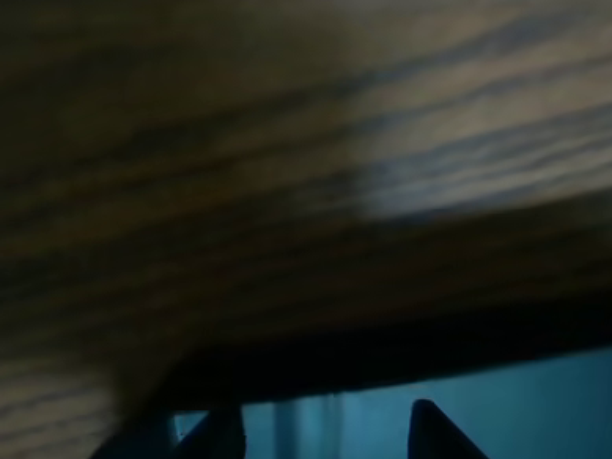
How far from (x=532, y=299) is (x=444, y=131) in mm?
54

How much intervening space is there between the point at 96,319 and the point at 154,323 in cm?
1.4

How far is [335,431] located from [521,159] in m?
0.089

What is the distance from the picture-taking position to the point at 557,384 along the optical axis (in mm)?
145

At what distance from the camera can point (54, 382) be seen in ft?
0.433

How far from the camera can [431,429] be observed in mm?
82

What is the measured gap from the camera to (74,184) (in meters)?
0.123

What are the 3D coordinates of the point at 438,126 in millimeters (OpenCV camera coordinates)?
(33, -26, 128)

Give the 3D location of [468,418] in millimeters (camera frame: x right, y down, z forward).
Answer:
(47, 55, 144)

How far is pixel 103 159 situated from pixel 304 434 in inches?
3.51

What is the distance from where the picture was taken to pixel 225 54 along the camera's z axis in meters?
0.120

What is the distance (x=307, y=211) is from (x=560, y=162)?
2.70 inches

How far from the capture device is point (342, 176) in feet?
0.420

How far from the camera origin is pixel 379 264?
13.3 centimetres

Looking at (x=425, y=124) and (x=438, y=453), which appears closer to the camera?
(x=438, y=453)

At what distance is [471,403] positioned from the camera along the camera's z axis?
0.469 ft

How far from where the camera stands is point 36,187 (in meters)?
0.122

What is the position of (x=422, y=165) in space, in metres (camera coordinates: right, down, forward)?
(0.030, -0.016, 0.130)

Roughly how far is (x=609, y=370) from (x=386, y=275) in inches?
2.96

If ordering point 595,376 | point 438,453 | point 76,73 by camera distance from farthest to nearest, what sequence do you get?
point 595,376 → point 76,73 → point 438,453

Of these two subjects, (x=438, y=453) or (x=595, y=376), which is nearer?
(x=438, y=453)

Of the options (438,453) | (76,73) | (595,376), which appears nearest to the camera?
(438,453)
